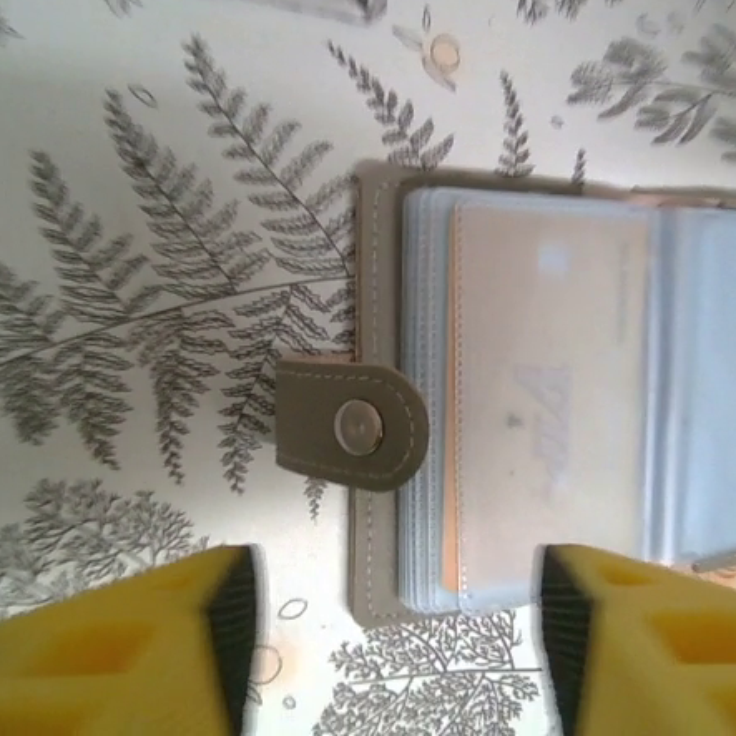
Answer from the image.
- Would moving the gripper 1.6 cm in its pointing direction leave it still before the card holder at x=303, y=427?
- yes
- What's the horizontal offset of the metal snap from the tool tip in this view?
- 0.7 cm left
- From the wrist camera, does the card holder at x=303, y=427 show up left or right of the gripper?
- left
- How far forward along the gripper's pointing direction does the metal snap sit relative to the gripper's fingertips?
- 2.5 cm
